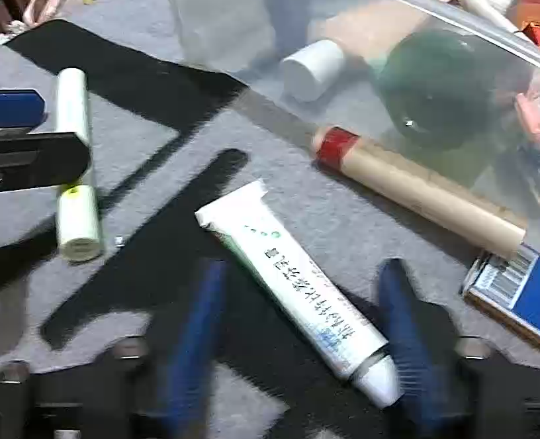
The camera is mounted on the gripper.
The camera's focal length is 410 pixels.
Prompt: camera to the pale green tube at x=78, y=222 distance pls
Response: 133 millimeters.

